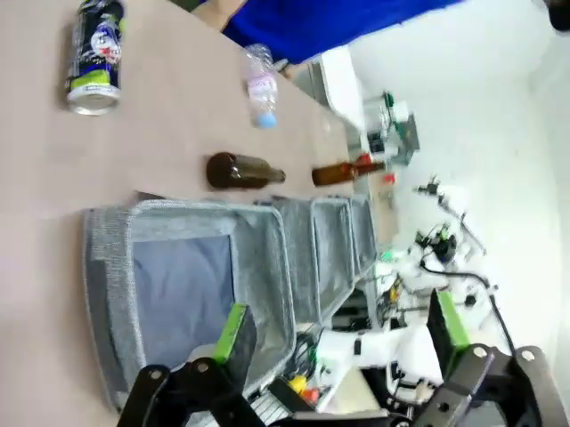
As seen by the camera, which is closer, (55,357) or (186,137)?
(55,357)

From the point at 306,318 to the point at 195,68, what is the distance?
448mm

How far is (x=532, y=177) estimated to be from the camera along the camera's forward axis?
269.9 cm

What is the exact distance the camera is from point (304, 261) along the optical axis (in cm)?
52.0

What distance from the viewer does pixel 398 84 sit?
3.160 m

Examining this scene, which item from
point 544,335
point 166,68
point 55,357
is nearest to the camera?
point 55,357

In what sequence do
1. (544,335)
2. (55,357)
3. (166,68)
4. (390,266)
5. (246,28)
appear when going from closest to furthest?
1. (55,357)
2. (166,68)
3. (246,28)
4. (390,266)
5. (544,335)

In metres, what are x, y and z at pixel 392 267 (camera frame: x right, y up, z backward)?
(0.731, -0.335, -2.108)

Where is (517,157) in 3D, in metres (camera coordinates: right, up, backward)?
(2.473, 0.655, -2.780)

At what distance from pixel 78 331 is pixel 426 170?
352.2 cm

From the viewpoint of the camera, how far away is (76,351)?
0.242 meters

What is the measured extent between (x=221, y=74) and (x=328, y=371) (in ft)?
3.047

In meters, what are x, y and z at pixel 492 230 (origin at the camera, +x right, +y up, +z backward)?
(2.185, -0.132, -2.913)

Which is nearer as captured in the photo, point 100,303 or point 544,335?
point 100,303

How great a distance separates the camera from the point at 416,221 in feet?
10.804

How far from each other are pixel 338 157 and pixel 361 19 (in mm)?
535

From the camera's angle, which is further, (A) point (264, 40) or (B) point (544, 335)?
(B) point (544, 335)

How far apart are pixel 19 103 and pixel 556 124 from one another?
399.4cm

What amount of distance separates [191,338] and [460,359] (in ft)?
1.191

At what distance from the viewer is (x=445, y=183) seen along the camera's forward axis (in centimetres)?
316.2

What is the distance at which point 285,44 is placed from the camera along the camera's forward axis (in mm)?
720

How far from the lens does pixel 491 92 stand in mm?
2858

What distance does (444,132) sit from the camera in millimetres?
3147
